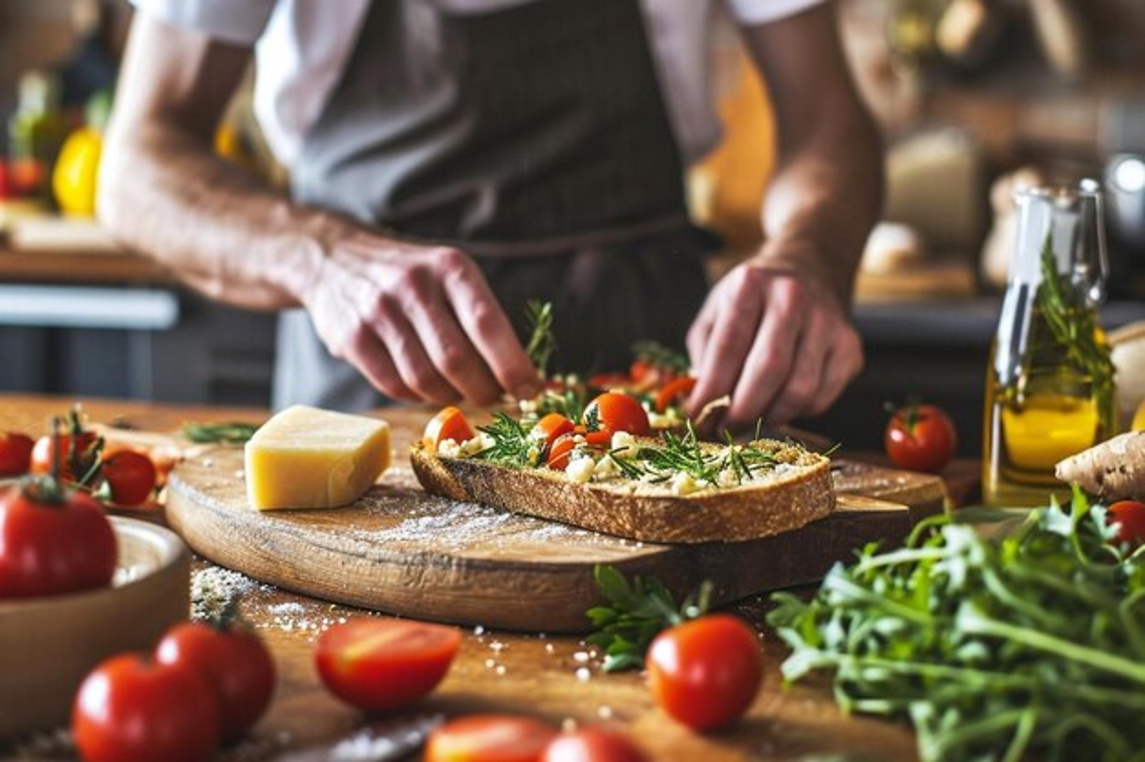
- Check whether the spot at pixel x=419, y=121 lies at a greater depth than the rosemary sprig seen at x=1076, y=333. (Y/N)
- Y.
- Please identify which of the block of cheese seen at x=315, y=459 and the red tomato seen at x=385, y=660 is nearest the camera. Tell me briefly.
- The red tomato, it seems.
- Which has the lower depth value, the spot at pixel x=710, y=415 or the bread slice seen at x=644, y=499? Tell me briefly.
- The bread slice seen at x=644, y=499, it seems.
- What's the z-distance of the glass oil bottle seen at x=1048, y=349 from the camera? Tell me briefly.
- The depth is 1.171 metres.
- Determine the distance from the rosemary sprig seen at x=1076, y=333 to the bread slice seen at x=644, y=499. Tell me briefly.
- 0.267 metres
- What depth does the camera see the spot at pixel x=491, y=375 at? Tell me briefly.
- 1.204 metres.
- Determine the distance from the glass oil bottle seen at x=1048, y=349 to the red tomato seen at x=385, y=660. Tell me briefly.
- It comes to 0.433 metres.
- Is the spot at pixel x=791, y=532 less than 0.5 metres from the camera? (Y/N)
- N.
